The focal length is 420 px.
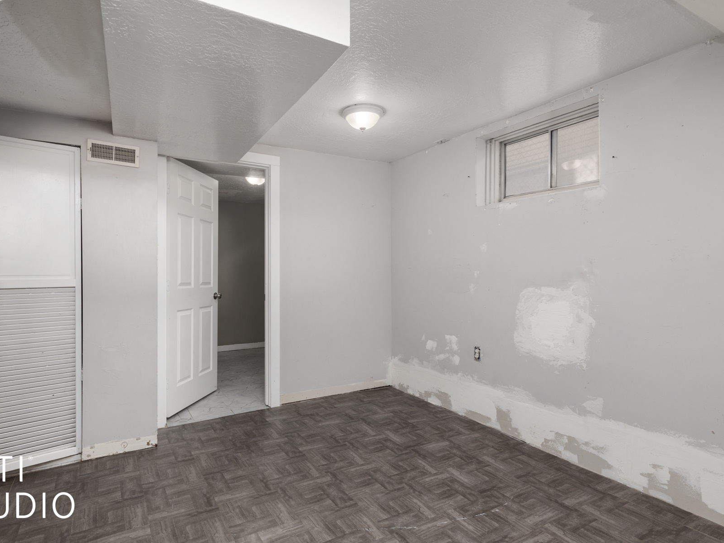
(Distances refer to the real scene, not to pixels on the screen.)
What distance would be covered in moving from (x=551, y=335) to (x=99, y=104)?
10.3ft

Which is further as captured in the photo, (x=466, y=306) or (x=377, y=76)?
(x=466, y=306)

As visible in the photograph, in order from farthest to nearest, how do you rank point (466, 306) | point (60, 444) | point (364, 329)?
point (364, 329) → point (466, 306) → point (60, 444)

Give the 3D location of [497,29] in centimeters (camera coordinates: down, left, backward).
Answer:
(-111, -61, -192)

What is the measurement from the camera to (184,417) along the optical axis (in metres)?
3.29

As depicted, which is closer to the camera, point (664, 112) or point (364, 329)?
point (664, 112)

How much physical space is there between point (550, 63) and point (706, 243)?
1190 millimetres

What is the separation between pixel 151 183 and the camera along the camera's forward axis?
2757mm

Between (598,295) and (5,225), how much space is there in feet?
11.3

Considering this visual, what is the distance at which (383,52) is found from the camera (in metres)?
2.08

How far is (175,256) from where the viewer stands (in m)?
3.27

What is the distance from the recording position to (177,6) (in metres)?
1.31

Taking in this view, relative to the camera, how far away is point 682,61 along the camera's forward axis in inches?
84.8

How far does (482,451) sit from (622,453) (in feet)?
2.56

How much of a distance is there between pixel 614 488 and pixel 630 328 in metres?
0.87

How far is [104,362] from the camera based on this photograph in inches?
102

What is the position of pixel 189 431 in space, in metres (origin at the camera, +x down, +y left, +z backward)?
(1.18, 1.27, -3.00)

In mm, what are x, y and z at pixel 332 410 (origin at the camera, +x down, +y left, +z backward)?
(1165, 255, -3473)

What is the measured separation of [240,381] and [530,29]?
12.9 ft

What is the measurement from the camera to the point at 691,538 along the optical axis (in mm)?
1884

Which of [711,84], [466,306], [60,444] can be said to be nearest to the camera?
[711,84]

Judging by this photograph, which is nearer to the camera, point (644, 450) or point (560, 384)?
point (644, 450)

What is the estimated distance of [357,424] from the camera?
3.17m
